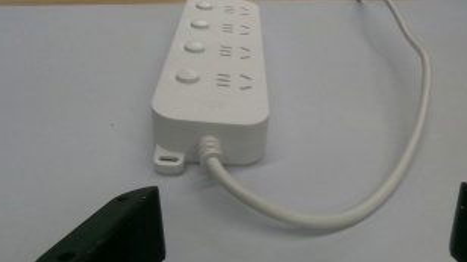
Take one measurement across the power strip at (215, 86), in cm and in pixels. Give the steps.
True size ≈ 6.6 cm
Endpoints: (158, 86), (266, 86)
Apparent size = 266 - 158 = 108 px
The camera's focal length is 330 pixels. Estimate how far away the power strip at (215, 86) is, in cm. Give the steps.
Distance from the camera = focal length · true size / apparent size = 330 · 6.6 / 108 = 20.2 cm
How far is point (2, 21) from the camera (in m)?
0.282
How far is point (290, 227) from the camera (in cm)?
17.6
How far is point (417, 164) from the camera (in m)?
0.234
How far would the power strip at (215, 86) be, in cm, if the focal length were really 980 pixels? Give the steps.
Distance from the camera = focal length · true size / apparent size = 980 · 6.6 / 108 = 59.9 cm
